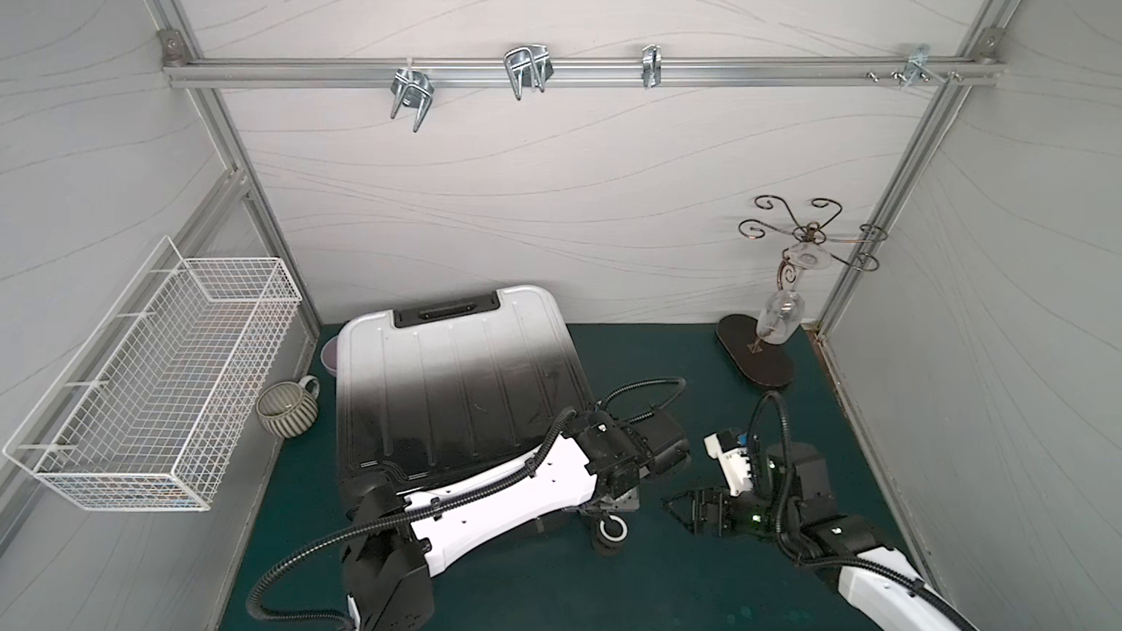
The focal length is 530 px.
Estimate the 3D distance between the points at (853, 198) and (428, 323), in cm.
83.9
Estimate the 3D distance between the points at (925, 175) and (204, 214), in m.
1.231
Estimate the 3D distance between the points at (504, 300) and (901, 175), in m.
0.756
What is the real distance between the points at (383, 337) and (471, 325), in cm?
15.1
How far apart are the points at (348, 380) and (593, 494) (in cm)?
49.3
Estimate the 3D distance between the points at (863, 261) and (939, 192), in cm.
20.6
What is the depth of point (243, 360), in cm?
68.0
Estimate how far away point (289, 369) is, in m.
1.181
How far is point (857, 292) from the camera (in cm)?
116.9
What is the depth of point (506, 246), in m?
1.110
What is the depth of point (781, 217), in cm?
100.0
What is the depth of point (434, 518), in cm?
46.5
